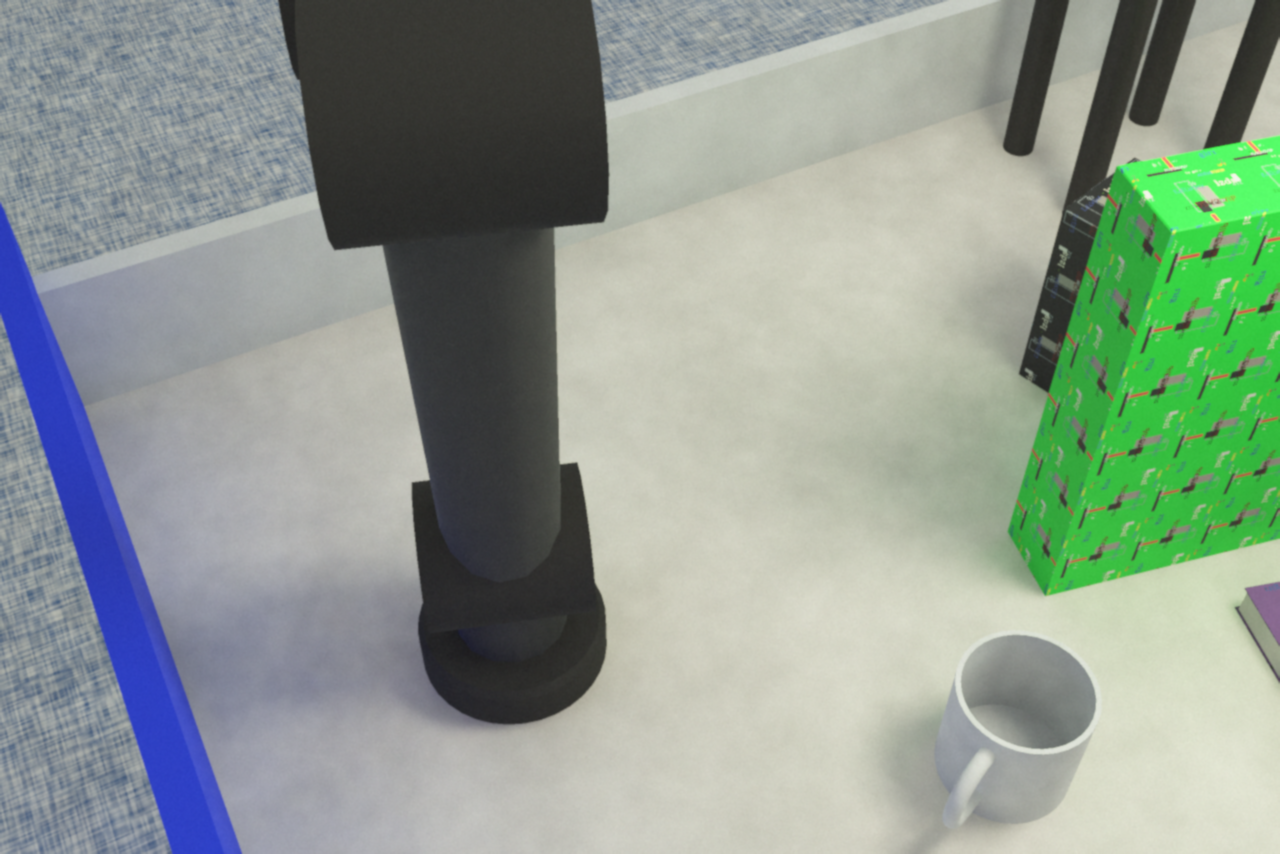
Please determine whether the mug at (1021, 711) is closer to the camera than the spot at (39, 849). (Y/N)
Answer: Y
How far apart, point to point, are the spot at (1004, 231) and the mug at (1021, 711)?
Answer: 46.8 cm
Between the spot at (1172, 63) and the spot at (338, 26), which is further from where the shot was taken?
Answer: The spot at (1172, 63)
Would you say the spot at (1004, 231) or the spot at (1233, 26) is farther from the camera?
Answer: The spot at (1233, 26)
